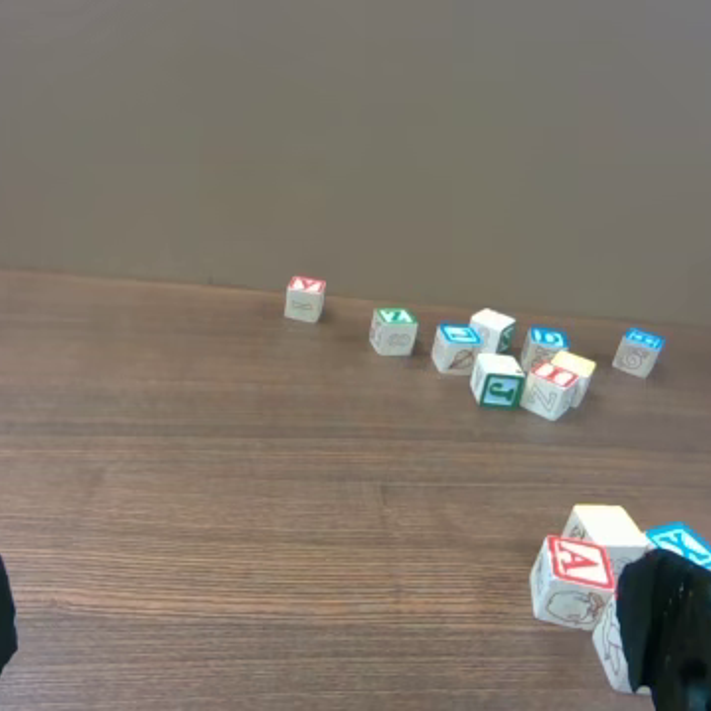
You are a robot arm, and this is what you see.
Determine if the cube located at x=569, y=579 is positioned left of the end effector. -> No.
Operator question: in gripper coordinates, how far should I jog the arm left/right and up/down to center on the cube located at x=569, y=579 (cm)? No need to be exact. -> Right 11 centimetres, then down 15 centimetres.
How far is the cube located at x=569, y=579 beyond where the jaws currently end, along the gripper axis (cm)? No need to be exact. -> 15 centimetres.
